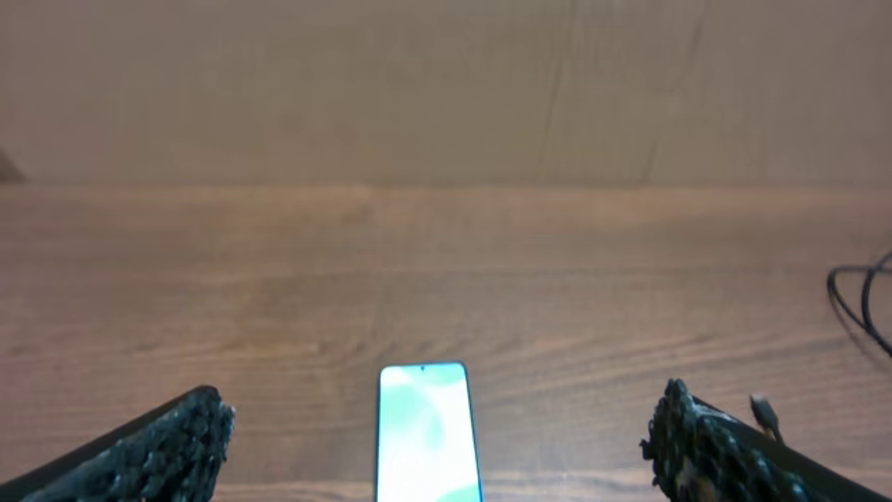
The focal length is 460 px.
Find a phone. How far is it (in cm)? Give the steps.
Location: (428, 466)
Edge pixels: (378, 431), (474, 431)
Apparent size = 474 - 378 = 96 px
Physical size: about 7.4 cm
Distance from the camera = focal length * physical size / apparent size = 460 * 7.4 / 96 = 35.5 cm
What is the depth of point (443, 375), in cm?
38.4
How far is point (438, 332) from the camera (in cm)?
42.9
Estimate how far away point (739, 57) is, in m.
0.51
